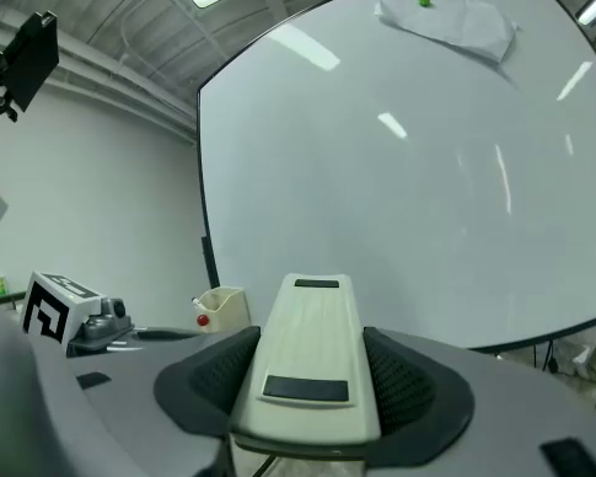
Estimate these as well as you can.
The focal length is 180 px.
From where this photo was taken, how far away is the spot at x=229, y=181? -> I'd say 511 mm.
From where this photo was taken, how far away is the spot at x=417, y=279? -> I'd say 291 mm.
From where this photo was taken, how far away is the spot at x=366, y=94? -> I'd say 296 mm.
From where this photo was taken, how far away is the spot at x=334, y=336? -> I'd say 98 mm.
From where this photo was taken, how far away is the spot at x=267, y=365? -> I'd say 85 mm.
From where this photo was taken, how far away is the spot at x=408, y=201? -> I'd say 287 mm.
